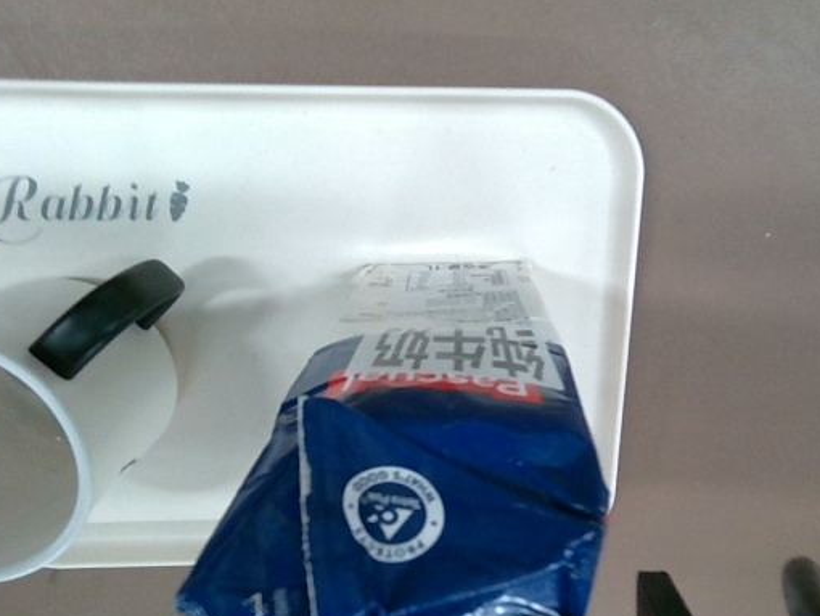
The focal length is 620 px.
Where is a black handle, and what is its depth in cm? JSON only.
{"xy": [145, 290], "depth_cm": 21.8}
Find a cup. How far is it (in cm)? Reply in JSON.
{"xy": [73, 407], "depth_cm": 19.9}
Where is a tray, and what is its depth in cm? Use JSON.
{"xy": [266, 190], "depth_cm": 25.8}
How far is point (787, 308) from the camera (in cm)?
29.6
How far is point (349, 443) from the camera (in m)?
0.111
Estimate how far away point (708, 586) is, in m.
0.350
